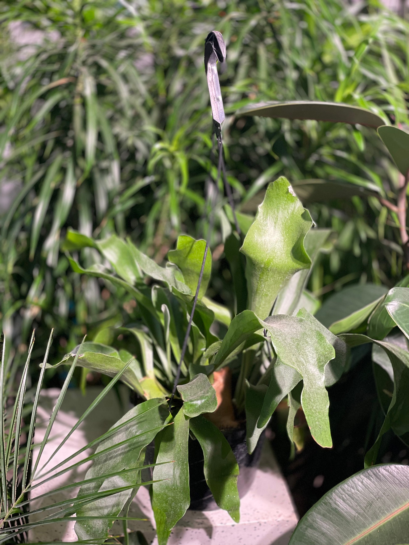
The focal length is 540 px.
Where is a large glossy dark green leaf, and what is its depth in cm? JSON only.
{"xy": [314, 112], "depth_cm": 73.9}
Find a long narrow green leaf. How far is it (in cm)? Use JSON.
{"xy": [18, 420], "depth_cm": 58.1}
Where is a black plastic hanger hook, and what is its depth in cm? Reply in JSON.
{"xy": [213, 76], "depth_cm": 58.9}
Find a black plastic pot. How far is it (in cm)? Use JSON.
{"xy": [198, 463], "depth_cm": 64.9}
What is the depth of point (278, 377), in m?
0.575
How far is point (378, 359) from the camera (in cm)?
69.4
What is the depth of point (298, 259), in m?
0.619
